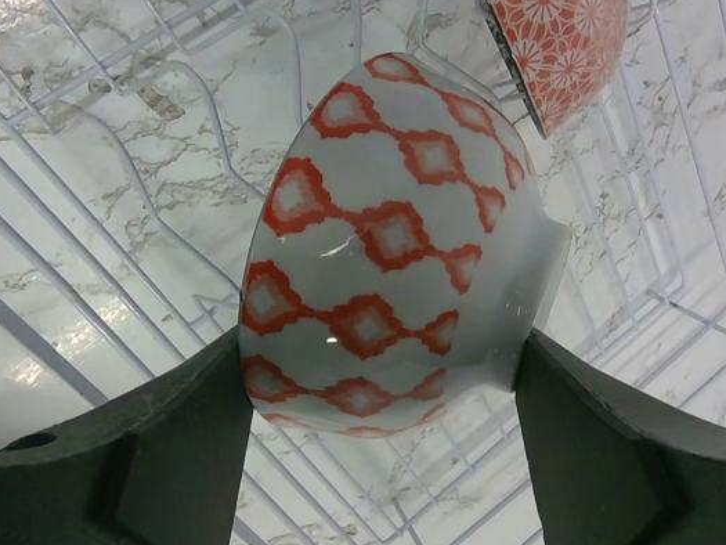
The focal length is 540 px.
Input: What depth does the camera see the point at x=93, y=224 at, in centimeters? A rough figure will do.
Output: Along the camera's viewing axis, the point at x=93, y=224 is 24 centimeters out.
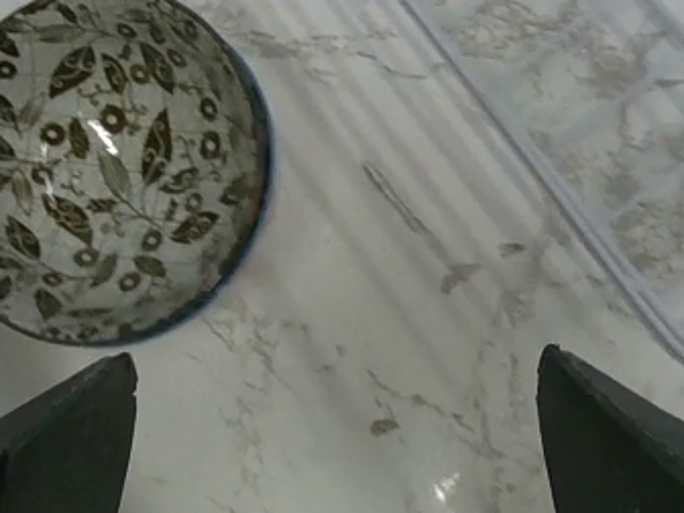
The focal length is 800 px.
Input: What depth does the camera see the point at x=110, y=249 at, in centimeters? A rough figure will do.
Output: Along the camera's viewing axis, the point at x=110, y=249 is 30 centimeters out.
